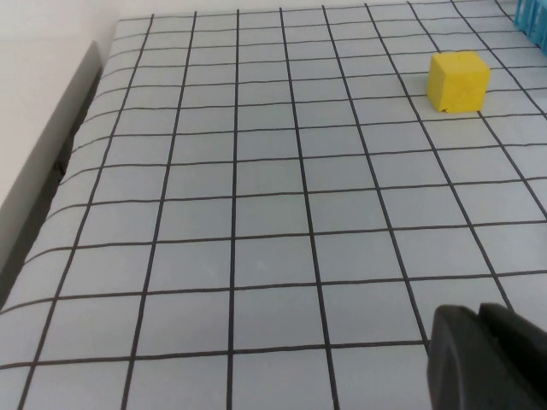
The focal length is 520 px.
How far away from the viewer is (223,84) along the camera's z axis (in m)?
0.507

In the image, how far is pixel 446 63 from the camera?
1.454ft

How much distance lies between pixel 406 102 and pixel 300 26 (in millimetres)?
204

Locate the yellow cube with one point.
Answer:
(460, 81)

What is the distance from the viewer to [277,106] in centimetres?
47.2

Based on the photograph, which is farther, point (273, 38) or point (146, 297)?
point (273, 38)

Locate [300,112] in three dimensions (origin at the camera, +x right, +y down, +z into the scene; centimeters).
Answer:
(2.1, -8.8, 46.3)

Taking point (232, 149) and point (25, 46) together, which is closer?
point (232, 149)

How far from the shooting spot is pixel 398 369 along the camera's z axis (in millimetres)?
263

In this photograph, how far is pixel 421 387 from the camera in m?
0.255

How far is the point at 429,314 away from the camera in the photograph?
288 millimetres

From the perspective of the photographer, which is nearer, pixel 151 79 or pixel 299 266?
pixel 299 266

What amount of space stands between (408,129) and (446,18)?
0.261m

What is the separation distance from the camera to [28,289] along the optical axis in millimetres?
311

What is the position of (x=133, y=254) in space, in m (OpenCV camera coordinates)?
(-0.090, 0.028, 0.331)

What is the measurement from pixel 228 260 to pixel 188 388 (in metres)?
0.087

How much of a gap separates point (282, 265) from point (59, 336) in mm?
131

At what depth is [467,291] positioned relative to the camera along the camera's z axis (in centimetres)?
30.0
